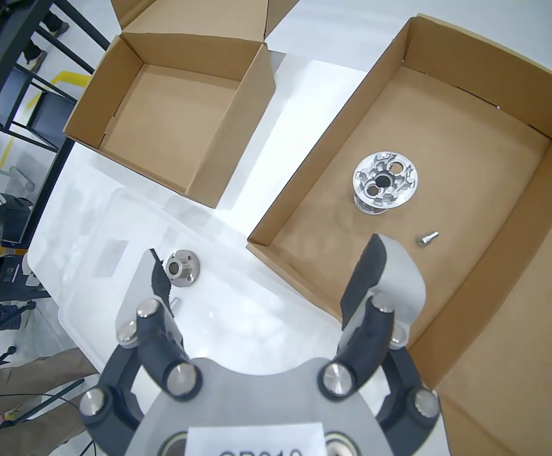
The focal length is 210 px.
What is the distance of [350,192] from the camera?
0.257 metres

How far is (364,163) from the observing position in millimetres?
203

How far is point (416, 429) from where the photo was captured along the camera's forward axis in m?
0.055

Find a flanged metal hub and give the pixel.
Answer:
[183, 267]

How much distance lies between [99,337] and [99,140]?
14.34 inches

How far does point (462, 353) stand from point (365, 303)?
163 millimetres

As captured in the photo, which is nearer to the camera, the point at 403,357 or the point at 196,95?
the point at 403,357

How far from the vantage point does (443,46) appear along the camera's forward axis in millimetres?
201

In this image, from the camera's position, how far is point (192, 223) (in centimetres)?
32.0

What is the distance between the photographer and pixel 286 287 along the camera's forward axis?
271mm

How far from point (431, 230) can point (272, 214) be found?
0.181 metres

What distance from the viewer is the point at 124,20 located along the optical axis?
1.073 feet

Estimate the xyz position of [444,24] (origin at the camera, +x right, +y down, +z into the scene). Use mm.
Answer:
(180, -208, 184)

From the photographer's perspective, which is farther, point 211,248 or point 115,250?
point 115,250

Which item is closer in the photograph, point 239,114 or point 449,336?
point 449,336

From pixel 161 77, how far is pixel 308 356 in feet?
1.757

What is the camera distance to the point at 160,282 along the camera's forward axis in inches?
3.63

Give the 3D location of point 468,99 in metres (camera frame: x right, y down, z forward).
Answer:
(0.239, -0.154, 0.226)

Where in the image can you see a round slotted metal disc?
[386, 181]

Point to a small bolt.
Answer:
[427,238]
